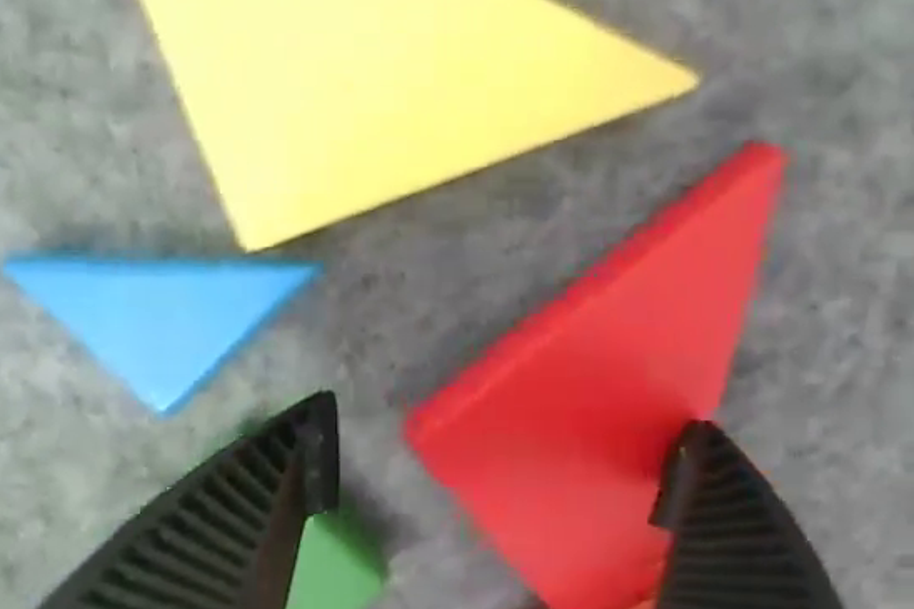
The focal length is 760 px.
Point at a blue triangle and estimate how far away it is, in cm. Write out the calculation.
Pixel: (155, 309)
Edges: (157, 411), (162, 259)
Apparent size = √((162 − 157)² + (411 − 259)²) = 152 px
Real size ≈ 2.3 cm
Distance = focal length × real size ÷ apparent size = 760 × 2.3 ÷ 152 = 11.5 cm
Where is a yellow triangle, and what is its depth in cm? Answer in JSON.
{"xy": [366, 50], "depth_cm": 10.6}
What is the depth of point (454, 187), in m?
0.12
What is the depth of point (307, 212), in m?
0.11
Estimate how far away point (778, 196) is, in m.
0.12
